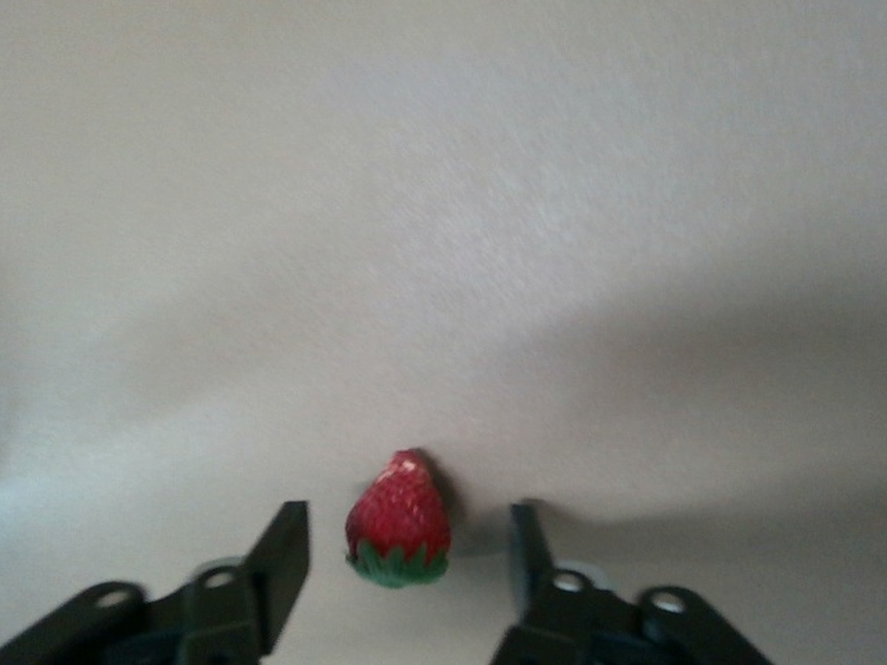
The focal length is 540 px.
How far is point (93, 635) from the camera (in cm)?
9.6
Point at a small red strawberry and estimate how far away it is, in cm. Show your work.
Pixel: (395, 525)
Endpoints: (391, 458), (403, 587)
Span in the image = sqrt((403 - 391)**2 + (587 - 458)**2) = 130 px
True span ~ 3.6 cm
Depth = focal length * true span / span in the image = 540 * 3.6 / 130 = 15.0 cm
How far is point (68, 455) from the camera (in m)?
0.227
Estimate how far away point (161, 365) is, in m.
0.201
